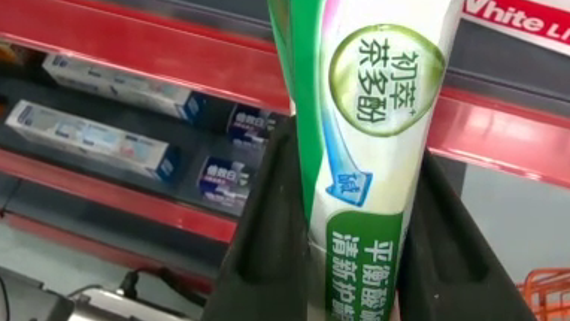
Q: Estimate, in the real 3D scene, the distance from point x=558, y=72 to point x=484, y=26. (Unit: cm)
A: 4.9 cm
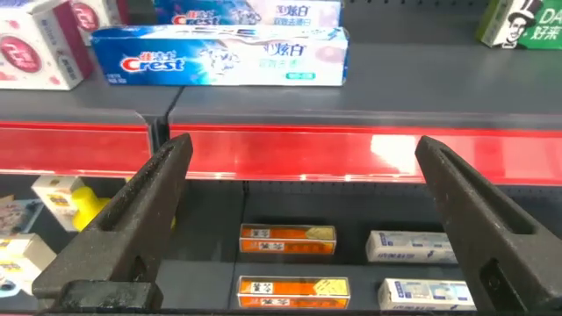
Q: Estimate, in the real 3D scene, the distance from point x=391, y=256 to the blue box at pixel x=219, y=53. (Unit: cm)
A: 46.2 cm
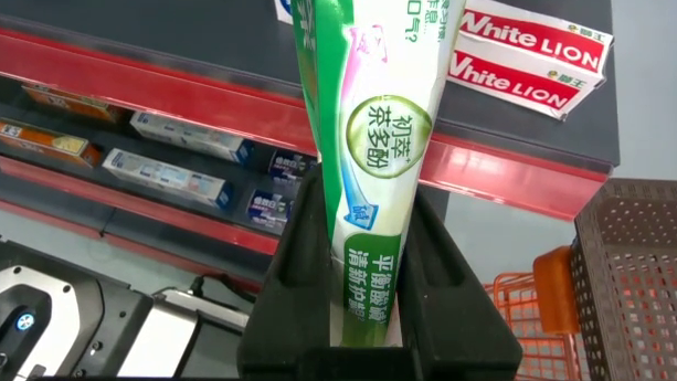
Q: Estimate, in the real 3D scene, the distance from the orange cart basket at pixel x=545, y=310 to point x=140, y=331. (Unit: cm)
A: 42.4 cm
